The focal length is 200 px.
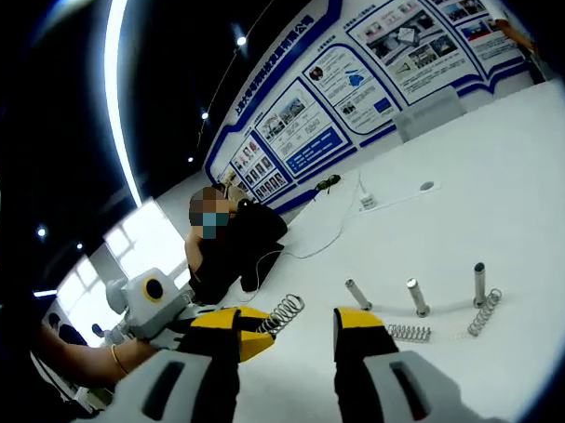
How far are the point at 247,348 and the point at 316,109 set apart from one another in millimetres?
2487

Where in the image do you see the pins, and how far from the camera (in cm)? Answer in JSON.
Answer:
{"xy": [416, 297], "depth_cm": 15.1}

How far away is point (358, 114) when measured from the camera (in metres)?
1.885

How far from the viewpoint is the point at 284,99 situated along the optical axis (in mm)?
2318

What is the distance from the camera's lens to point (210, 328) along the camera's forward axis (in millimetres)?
70

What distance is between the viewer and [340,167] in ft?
8.127

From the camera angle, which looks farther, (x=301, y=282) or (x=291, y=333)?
(x=301, y=282)

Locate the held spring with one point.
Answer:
(282,314)

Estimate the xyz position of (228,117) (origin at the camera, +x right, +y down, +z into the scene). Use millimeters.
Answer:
(-971, -1685, 3130)

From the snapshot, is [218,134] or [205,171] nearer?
[218,134]

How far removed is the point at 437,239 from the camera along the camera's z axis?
0.233 m

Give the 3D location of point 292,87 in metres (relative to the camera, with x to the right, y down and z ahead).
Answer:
(0.118, -1.577, 2.132)

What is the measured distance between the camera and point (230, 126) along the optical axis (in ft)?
10.641

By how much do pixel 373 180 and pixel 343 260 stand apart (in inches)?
16.76

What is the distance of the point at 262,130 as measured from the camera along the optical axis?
286.3 cm

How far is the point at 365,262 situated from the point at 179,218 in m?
4.808

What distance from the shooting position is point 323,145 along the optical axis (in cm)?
242.4

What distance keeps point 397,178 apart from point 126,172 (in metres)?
3.272

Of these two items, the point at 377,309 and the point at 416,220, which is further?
the point at 416,220
